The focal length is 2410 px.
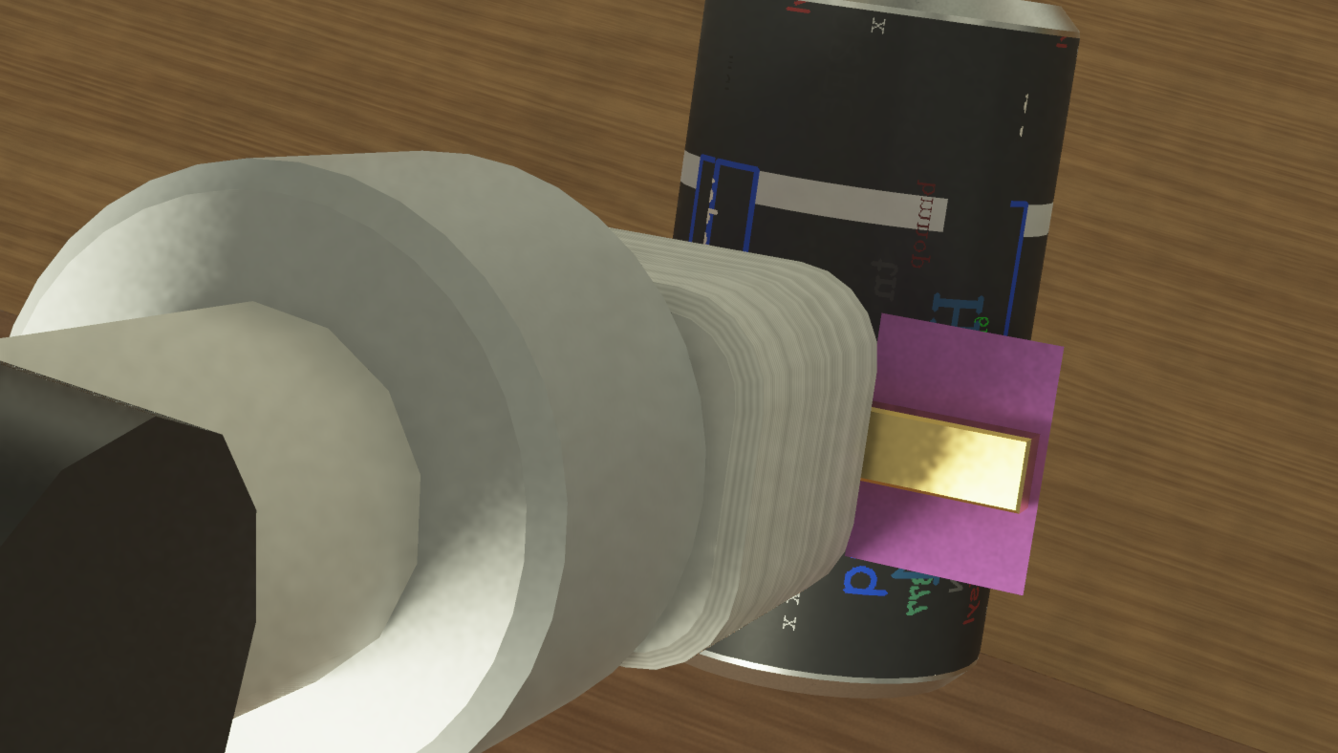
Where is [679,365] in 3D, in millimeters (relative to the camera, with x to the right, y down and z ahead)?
(1, -1, 267)

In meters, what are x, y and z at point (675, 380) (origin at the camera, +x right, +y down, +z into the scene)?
(0.001, 0.000, 0.265)

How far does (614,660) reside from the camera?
271mm

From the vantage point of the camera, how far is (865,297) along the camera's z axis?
40.1 cm

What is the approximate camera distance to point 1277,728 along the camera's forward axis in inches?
62.50

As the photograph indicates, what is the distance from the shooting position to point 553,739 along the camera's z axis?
0.61 meters

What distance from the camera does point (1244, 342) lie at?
184.3 centimetres

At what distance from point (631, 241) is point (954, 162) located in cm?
10.1

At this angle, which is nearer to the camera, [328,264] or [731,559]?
[328,264]

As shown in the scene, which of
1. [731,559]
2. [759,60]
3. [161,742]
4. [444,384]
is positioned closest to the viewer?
[161,742]

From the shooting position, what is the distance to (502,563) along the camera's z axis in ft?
0.77

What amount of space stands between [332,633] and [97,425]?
0.218 feet

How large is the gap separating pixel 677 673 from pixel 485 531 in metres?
0.39

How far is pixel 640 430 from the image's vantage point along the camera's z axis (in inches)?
9.99

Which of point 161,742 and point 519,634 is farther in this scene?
point 519,634

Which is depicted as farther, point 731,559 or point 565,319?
point 731,559

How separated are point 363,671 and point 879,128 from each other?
18.1 cm

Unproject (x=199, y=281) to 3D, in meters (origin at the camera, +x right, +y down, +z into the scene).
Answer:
(-0.048, -0.010, 0.244)

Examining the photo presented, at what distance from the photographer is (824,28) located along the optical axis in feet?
1.30

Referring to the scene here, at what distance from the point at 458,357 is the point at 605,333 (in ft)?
0.07

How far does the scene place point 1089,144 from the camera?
6.582 feet

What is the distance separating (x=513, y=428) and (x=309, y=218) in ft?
0.10

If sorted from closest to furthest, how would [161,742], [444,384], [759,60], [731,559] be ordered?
[161,742] < [444,384] < [731,559] < [759,60]
